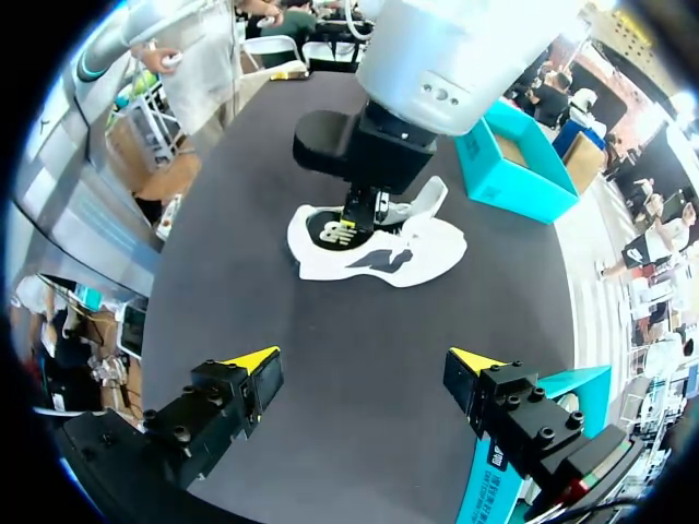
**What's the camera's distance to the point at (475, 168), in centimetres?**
44.0 cm

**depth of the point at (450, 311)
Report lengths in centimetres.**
37.6 cm

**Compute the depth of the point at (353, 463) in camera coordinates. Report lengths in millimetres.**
267 mm

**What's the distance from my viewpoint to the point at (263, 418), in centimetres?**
27.5 cm

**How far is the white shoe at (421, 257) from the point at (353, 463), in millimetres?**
351 mm

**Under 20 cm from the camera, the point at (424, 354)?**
no

